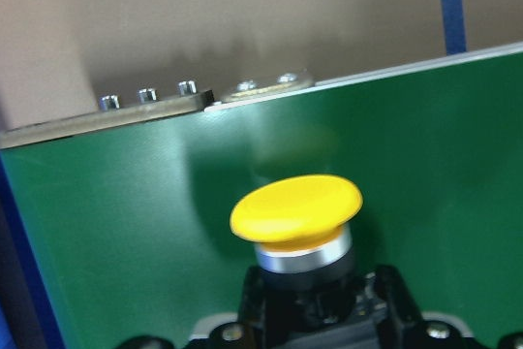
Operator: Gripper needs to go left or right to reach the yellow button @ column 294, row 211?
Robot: left
